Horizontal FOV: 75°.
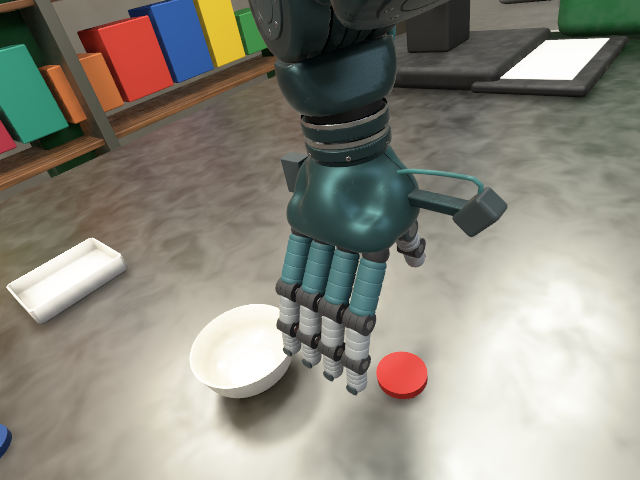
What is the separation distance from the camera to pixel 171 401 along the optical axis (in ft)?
1.529

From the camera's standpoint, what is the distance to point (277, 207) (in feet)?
2.564

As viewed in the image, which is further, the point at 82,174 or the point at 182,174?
the point at 82,174

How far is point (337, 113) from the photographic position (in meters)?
0.249

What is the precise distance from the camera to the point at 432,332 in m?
0.477

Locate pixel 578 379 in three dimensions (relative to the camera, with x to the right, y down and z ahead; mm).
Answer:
(247, 133, 399)

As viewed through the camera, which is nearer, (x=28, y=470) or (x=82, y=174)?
(x=28, y=470)

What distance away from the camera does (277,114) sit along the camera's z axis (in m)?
1.242

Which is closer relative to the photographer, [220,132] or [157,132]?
[220,132]

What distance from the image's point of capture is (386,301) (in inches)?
20.89

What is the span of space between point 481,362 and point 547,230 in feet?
0.840

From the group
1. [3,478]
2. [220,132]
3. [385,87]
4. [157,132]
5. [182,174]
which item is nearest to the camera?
[385,87]

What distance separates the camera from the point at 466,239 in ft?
1.975

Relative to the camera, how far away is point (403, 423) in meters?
0.396

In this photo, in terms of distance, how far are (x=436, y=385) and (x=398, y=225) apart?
0.223 m

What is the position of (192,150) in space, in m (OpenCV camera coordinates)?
(-0.343, -0.241, 1.123)

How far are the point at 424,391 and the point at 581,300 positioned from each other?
0.217 m

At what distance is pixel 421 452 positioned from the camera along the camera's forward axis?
0.371m

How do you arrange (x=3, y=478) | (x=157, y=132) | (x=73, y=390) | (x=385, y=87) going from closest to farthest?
(x=385, y=87), (x=3, y=478), (x=73, y=390), (x=157, y=132)

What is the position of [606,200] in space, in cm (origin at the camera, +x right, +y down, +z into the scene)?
(42.2, -5.8, 61.5)

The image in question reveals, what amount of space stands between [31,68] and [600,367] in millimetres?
2384

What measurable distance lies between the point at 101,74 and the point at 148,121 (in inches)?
12.22

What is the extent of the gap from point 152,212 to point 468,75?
2.745 ft
